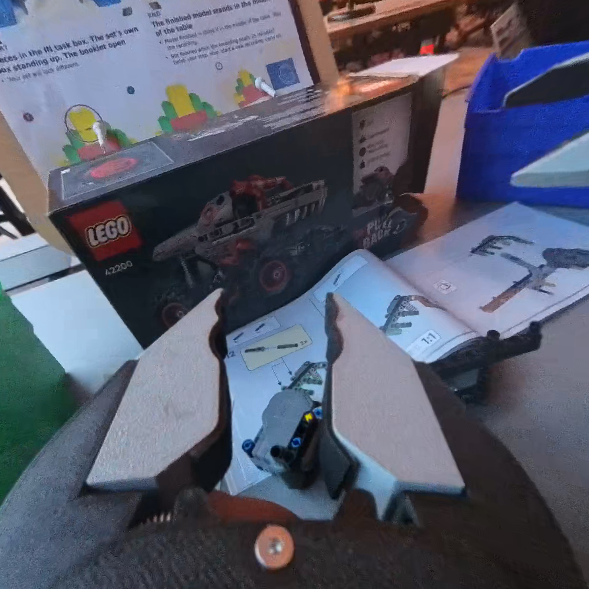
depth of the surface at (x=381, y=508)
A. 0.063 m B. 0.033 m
A.
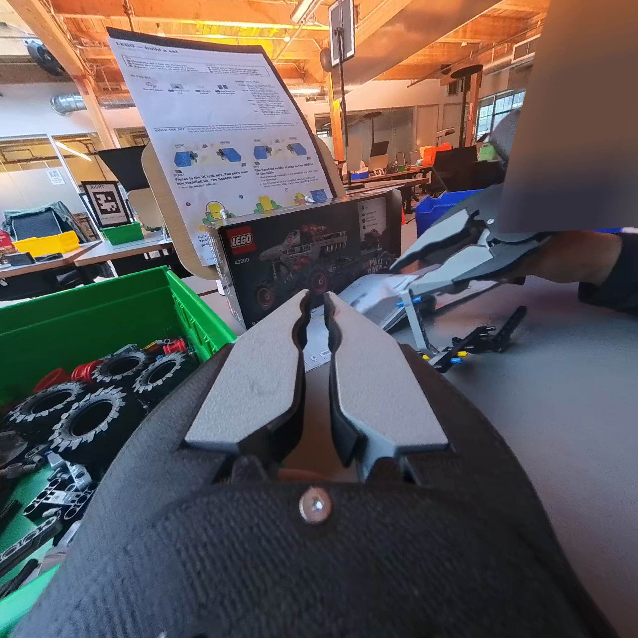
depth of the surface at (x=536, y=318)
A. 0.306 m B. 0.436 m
A.
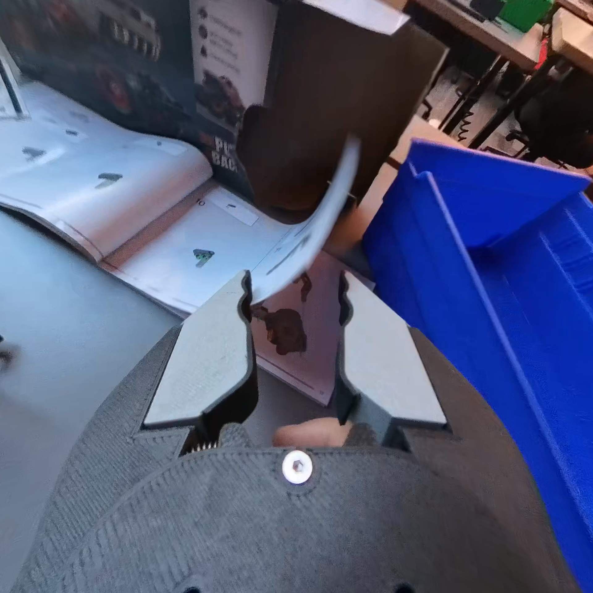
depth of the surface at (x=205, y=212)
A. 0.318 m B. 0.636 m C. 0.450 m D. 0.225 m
D.
